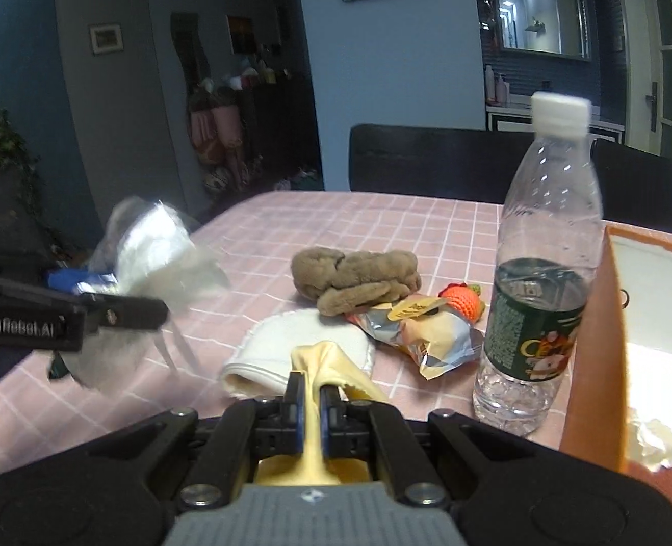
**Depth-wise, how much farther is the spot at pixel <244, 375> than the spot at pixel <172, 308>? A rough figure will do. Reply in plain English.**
0.09 m farther.

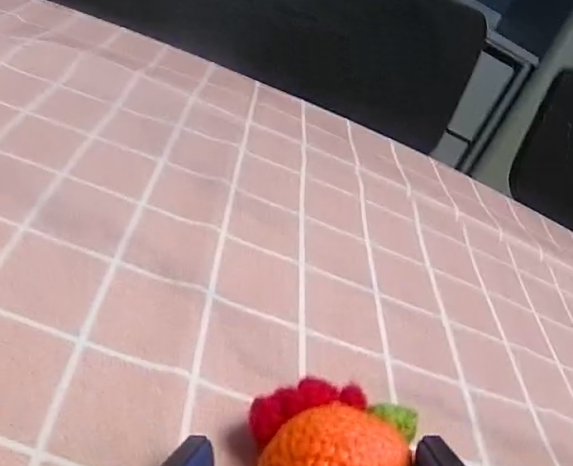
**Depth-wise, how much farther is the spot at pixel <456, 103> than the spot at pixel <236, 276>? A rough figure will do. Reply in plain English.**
0.30 m farther.

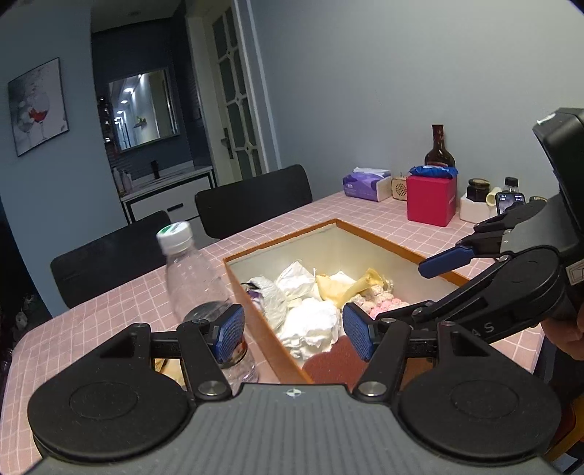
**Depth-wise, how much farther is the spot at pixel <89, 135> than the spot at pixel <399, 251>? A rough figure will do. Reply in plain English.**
1.01 m farther.

